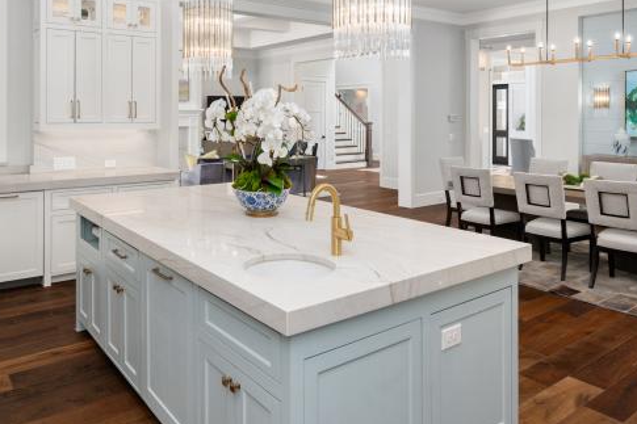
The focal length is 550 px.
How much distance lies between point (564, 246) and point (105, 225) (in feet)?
12.5

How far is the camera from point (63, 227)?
4.37 meters

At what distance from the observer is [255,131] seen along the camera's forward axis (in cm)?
247

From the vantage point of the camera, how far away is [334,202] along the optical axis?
6.75ft

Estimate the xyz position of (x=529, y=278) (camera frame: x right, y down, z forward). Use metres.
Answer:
(1.79, 0.56, 4.96)

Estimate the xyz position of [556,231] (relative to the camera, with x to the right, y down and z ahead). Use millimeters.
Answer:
(2007, 159, 4943)

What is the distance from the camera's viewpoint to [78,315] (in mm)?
3413

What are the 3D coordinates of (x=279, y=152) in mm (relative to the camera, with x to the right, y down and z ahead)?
(-180, -265, 2457)

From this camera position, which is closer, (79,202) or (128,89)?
(79,202)

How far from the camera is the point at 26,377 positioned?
286 centimetres

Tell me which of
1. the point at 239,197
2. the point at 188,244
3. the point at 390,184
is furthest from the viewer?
the point at 390,184

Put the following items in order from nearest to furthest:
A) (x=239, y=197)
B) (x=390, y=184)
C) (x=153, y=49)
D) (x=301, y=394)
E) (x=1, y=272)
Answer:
(x=301, y=394) < (x=239, y=197) < (x=1, y=272) < (x=153, y=49) < (x=390, y=184)

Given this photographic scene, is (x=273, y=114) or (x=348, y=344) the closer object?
(x=348, y=344)

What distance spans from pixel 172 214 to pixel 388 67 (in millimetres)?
8420

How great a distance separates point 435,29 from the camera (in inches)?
326

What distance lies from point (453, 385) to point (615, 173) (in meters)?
4.85

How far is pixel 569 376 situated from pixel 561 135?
5.32 metres

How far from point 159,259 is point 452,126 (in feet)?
24.2

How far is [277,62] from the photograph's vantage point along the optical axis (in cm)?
1289

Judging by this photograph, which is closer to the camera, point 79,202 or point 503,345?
point 503,345

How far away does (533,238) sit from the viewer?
19.2 feet

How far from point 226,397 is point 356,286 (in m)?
0.57

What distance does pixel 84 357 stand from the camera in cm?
311
